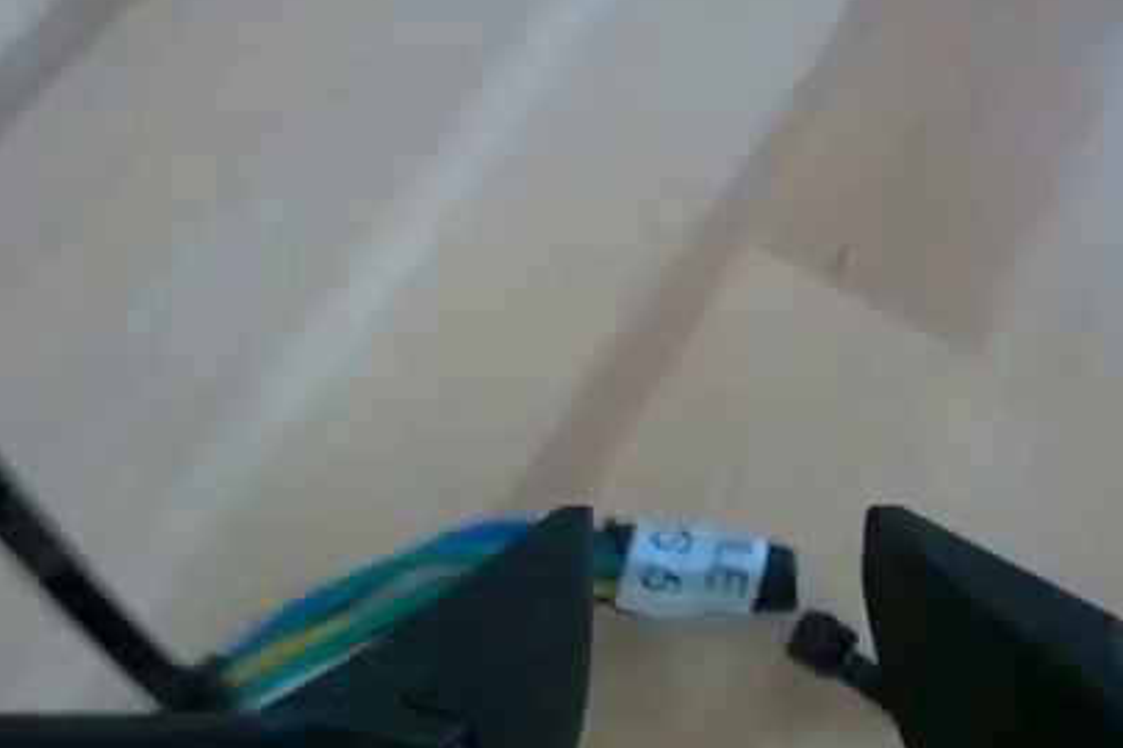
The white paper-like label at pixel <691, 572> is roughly 12 millimeters across.
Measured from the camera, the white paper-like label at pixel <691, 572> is 117 millimeters away.
